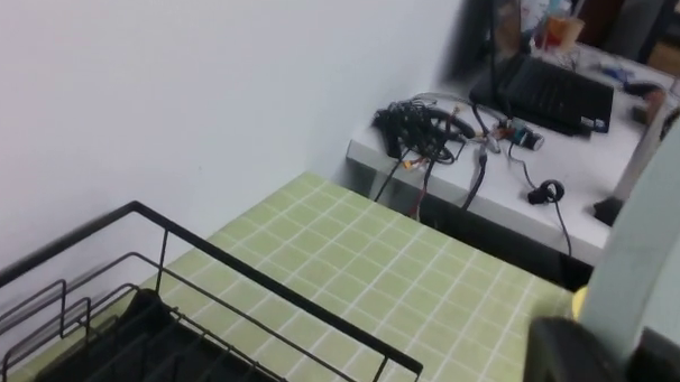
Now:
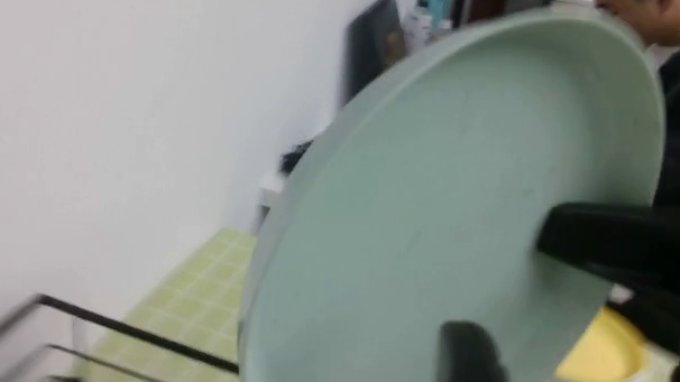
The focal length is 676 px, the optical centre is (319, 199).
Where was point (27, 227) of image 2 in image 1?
[137, 130]
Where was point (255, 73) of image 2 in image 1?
[372, 19]
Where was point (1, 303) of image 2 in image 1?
[101, 200]
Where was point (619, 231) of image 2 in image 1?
out of view
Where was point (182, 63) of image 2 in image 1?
out of view
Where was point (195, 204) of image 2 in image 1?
[290, 142]
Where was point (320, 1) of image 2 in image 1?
out of view
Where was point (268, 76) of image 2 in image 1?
[383, 25]
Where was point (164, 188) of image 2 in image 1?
[265, 120]
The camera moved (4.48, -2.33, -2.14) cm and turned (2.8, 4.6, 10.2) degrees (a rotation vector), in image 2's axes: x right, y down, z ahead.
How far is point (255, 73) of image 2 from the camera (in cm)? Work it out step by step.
Same point in image 1: (372, 19)
Lens distortion: small
Corrected for the turn = (372, 19) rotated by (-2.8, -4.6, -10.2) degrees = (288, 52)
Disparity in x = 288 − 255 = 33 px
Pixels from centre = 288 − 319 = -31 px
Depth = (focal length × move right − pixels from centre × move ahead) / disparity = (676 × 4.48 − (-31) × (-2.14)) / 33 = (3028.48 − 66.34) / 33 = 2962.14 / 33 = 89.8 cm
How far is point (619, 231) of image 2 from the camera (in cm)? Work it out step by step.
Same point in image 1: out of view, so can't triangulate
Depth ≈ 25.9 cm
